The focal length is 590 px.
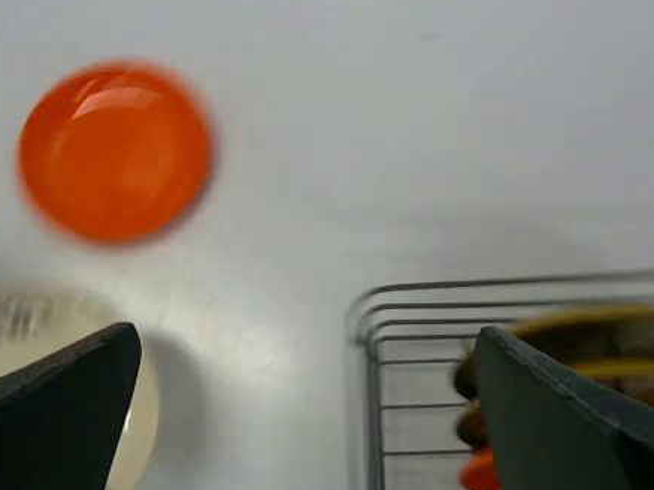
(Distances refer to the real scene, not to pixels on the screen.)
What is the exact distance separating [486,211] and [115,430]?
0.372 meters

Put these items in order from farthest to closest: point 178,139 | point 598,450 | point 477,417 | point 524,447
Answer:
point 178,139, point 477,417, point 524,447, point 598,450

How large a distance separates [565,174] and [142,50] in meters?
0.355

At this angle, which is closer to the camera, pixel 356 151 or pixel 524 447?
pixel 524 447

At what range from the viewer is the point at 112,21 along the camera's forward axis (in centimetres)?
48.7

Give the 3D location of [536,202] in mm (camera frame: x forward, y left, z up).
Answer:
(460, -164, 33)

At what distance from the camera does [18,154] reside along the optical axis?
440 millimetres

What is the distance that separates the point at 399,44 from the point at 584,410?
0.448 m

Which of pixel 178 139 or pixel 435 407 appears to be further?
pixel 178 139

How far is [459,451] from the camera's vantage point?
1.318ft

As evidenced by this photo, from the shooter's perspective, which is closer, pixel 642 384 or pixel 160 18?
pixel 642 384

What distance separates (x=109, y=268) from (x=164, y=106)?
0.133m

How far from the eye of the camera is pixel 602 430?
0.081 m

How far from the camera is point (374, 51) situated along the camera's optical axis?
0.490 m

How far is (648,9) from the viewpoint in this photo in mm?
513

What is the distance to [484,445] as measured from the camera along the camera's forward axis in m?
0.347

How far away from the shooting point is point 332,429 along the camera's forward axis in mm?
407

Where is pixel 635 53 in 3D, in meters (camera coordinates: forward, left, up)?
(0.500, -0.263, 0.163)

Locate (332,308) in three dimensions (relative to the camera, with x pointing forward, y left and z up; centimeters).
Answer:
(43.0, -0.4, -4.7)

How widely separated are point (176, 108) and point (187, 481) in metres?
0.278

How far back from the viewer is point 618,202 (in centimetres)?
46.3

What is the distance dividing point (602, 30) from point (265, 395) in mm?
414

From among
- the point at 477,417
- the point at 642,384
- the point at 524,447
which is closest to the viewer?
the point at 524,447
